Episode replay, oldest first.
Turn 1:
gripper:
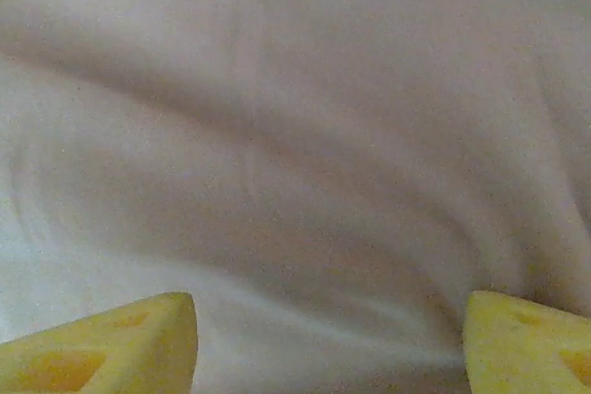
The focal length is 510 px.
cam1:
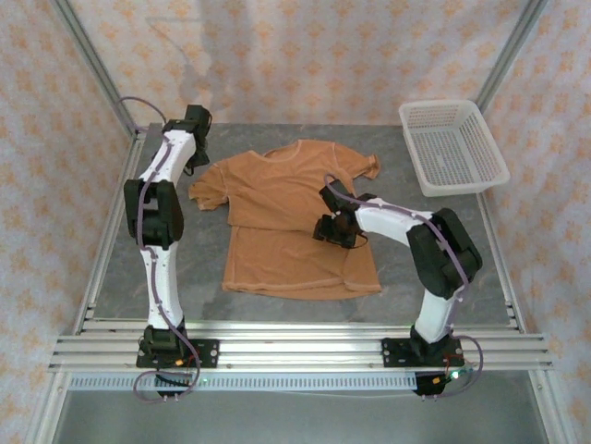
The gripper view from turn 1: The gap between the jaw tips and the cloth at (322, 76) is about 1.7 inches.
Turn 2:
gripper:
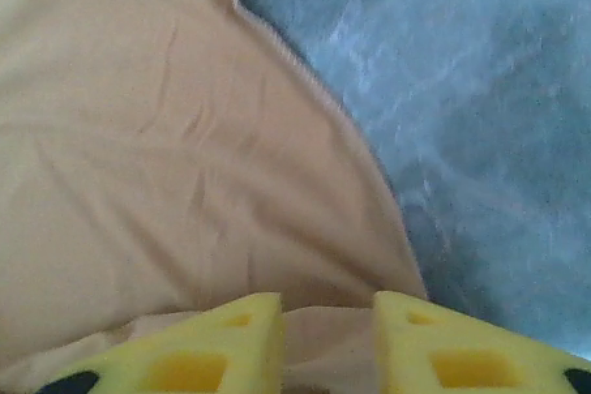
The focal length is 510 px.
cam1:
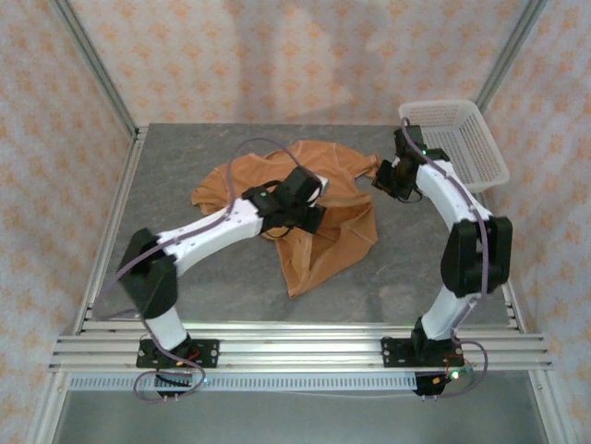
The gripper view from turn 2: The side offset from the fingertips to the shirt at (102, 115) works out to 4.6 inches left.
